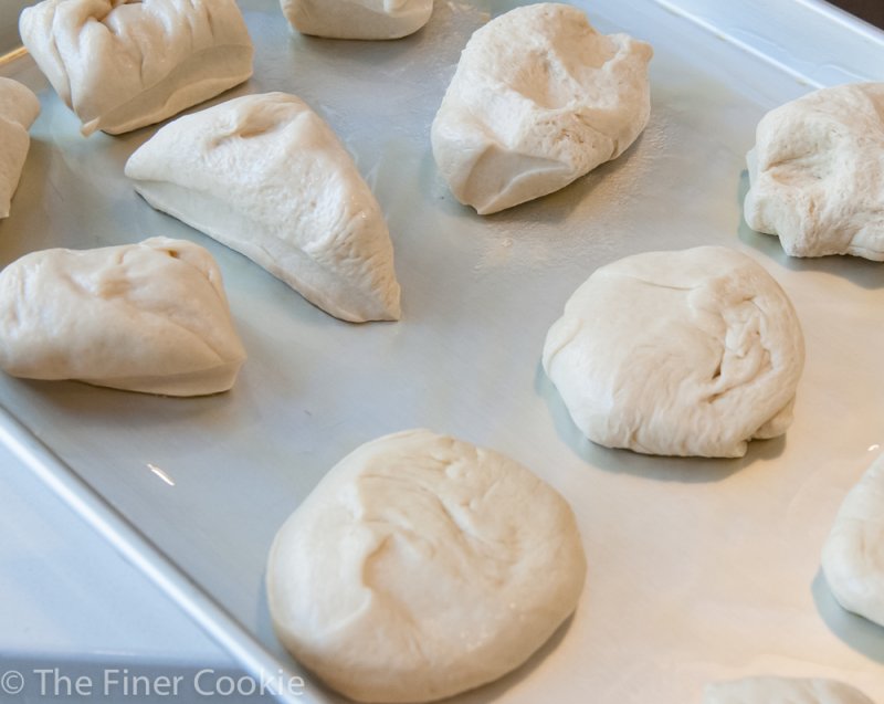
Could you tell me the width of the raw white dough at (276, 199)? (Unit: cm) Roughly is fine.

About 5 cm.

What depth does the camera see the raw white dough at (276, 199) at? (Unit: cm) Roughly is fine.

The raw white dough at (276, 199) sits about 53 cm away.

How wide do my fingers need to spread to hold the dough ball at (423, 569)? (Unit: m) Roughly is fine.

The dough ball at (423, 569): about 0.09 m.

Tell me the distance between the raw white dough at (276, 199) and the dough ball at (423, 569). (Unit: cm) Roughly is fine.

Best guess: 15 cm.

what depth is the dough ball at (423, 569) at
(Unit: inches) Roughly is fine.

18 in or so.

